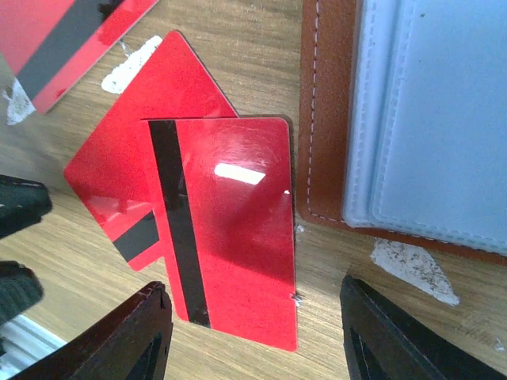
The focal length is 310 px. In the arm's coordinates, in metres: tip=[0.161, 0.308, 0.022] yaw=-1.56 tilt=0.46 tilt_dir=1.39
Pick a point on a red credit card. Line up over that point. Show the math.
Red credit card: pixel (217, 173)
Going straight down, the gripper lands at: (271, 276)
Gap right in the image ~ -0.019 m
Gap up in the image ~ 0.035 m
Image right, in the arm's axes = (cos(yaw), sin(yaw)) = (cos(-1.56), sin(-1.56)) = (0.011, -1.000)
Image up, in the arm's axes = (-sin(yaw), cos(yaw)) = (1.000, 0.011)
Move = gap right * image right + gap up * image up = -0.019 * (0.011, -1.000) + 0.035 * (1.000, 0.011) = (0.035, 0.019) m
New position = tip + move = (0.161, 0.308) + (0.035, 0.019) = (0.196, 0.327) m
Distance to move = sqrt(0.035**2 + 0.019**2) = 0.040 m
Lined up already (within 0.02 m)? 0.040 >= 0.02, so no
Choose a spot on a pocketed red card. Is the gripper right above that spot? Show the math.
Pocketed red card: pixel (173, 86)
Going straight down, the gripper lands at: (271, 276)
Gap right in the image ~ -0.032 m
Gap up in the image ~ 0.061 m
Image right, in the arm's axes = (cos(yaw), sin(yaw)) = (cos(-1.56), sin(-1.56)) = (0.011, -1.000)
Image up, in the arm's axes = (-sin(yaw), cos(yaw)) = (1.000, 0.011)
Move = gap right * image right + gap up * image up = -0.032 * (0.011, -1.000) + 0.061 * (1.000, 0.011) = (0.061, 0.033) m
New position = tip + move = (0.161, 0.308) + (0.061, 0.033) = (0.222, 0.341) m
Distance to move = sqrt(0.061**2 + 0.033**2) = 0.069 m
Lined up (within 0.02 m)? 0.069 >= 0.02, so no
